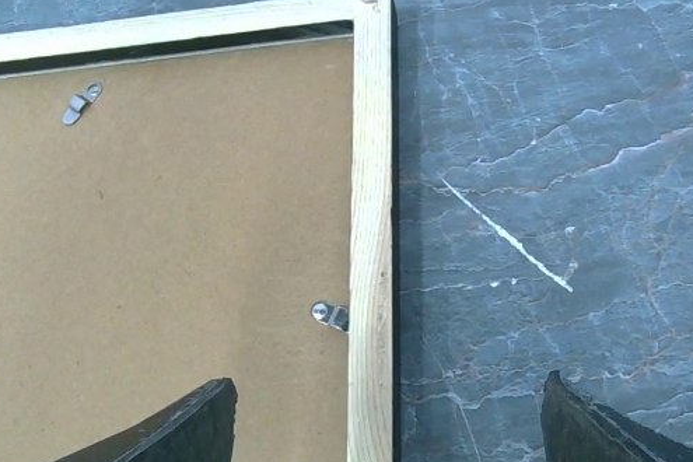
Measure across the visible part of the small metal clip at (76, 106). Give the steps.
Physical size ~ 2.3 cm
Edge pixels: (63, 122), (97, 83)
Apparent size = sqrt((97 - 63)**2 + (122 - 83)**2) = 52 px
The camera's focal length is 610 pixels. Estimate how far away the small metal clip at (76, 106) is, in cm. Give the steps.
Distance = focal length * physical size / apparent size = 610 * 2.3 / 52 = 27.0 cm
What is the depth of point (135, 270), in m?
0.248
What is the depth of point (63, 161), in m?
0.266
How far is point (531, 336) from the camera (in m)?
0.219
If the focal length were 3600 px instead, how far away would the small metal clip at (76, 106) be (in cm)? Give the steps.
Distance = focal length * physical size / apparent size = 3600 * 2.3 / 52 = 159.2 cm
